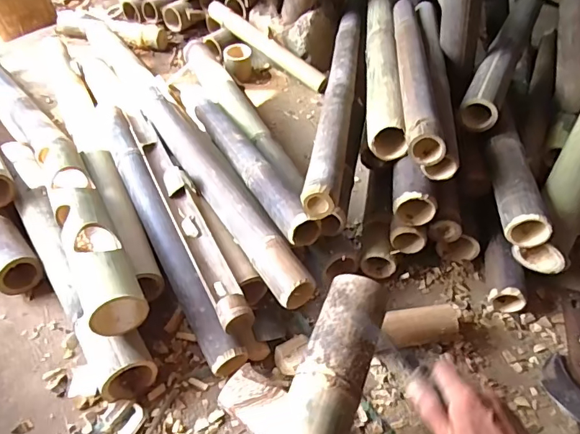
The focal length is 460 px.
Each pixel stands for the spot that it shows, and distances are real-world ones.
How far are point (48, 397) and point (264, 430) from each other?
324 mm

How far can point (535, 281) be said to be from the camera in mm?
799

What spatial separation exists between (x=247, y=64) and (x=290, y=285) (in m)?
0.817

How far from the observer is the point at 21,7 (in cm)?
156.6

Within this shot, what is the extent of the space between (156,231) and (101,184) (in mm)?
168

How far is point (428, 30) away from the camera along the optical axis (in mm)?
1007

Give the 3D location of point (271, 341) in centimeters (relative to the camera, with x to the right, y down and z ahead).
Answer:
(-2.9, 19.4, 70.5)

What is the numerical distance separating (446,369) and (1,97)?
1.157 m

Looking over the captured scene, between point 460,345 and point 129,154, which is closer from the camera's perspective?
point 460,345

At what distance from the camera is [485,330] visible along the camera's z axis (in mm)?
738

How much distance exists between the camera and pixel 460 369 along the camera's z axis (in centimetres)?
69.3

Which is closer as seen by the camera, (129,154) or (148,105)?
(129,154)

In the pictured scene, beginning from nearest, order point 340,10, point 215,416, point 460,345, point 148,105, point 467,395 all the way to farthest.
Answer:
point 467,395 < point 215,416 < point 460,345 < point 148,105 < point 340,10

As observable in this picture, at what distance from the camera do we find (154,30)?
1395 mm

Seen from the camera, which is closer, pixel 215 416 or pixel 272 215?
pixel 215 416

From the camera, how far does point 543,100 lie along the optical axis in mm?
1044

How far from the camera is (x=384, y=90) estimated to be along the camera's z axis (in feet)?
2.722

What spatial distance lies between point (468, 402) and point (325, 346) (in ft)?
0.536

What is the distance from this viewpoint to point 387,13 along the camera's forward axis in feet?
3.669

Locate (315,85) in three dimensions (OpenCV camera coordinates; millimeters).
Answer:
(69, -352, 1233)

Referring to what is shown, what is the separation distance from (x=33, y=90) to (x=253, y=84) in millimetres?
599

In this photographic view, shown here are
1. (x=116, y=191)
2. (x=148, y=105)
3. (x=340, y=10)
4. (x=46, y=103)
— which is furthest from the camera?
(x=340, y=10)

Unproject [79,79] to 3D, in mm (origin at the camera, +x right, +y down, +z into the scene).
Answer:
(-544, -354, 1173)
